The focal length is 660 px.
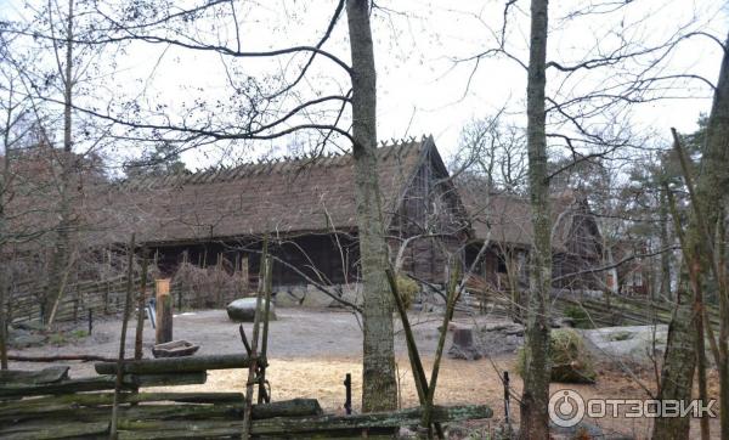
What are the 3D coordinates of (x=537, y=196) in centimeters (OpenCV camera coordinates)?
(141, -19, 539)

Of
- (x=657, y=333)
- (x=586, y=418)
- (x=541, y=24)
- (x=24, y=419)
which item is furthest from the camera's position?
(x=657, y=333)

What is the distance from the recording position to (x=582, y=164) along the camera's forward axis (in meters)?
7.06

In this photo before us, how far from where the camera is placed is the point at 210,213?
70.9ft

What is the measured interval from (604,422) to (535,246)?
2.87 m

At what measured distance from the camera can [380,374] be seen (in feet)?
16.4

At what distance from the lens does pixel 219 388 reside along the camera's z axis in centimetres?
834

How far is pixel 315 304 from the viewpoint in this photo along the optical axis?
2038 cm

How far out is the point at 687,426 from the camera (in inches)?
180

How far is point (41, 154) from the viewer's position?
11.8 m

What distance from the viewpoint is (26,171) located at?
11.3 metres

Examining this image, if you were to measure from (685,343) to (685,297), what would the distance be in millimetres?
323

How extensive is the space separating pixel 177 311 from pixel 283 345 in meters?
7.15

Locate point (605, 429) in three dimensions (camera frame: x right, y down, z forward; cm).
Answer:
(241, 210, 662)

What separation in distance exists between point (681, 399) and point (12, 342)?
478 inches

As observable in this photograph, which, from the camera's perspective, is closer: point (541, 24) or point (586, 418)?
point (541, 24)

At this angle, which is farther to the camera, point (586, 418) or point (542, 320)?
point (586, 418)

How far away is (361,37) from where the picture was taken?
17.5 feet

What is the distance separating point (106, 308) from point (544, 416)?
14382 mm

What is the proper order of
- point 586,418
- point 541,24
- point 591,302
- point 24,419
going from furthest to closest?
point 591,302
point 586,418
point 541,24
point 24,419

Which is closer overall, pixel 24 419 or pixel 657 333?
pixel 24 419

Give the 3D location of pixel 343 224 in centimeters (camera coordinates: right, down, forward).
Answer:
(-59, 12, 1823)

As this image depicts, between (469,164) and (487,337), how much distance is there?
6582mm
